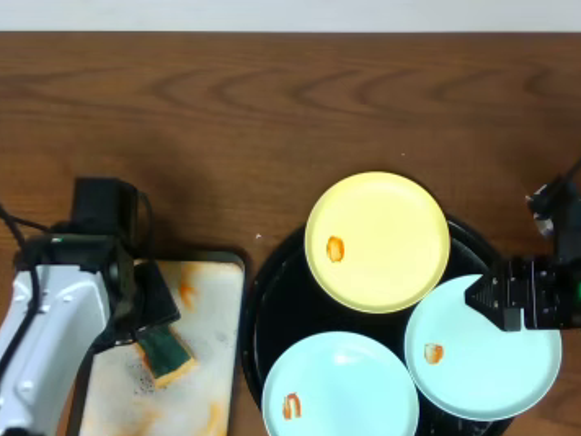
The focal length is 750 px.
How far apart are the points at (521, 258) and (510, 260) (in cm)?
1.3
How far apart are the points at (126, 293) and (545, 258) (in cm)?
36.4
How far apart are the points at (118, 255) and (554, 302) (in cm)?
37.4
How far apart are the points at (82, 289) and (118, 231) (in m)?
0.117
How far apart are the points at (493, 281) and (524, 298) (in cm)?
4.2
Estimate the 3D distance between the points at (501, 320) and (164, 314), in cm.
34.6
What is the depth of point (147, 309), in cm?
78.4
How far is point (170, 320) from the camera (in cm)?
80.3
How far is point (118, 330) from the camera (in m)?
0.777
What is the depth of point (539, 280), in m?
0.638
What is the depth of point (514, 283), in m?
0.651
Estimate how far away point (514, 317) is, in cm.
65.8
